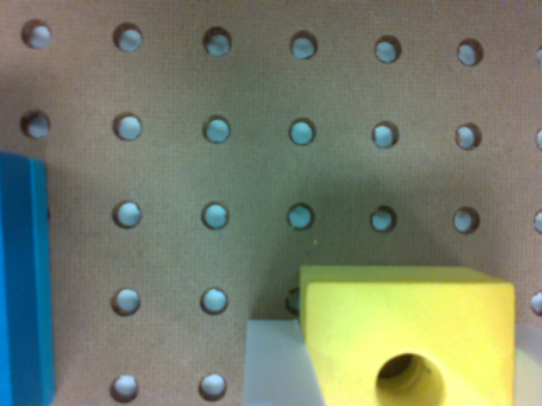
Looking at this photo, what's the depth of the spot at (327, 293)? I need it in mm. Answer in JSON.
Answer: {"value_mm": 119}
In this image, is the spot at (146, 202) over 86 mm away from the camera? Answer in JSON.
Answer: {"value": true}
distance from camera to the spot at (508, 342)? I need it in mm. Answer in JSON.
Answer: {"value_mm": 118}
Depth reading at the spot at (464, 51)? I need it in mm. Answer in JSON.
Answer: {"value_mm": 157}
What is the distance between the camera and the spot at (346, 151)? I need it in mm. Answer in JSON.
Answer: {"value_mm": 152}
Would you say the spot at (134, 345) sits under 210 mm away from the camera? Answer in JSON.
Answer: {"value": true}
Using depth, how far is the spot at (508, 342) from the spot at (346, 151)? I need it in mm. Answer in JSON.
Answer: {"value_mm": 66}
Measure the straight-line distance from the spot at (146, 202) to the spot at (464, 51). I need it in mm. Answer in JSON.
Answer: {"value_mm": 104}
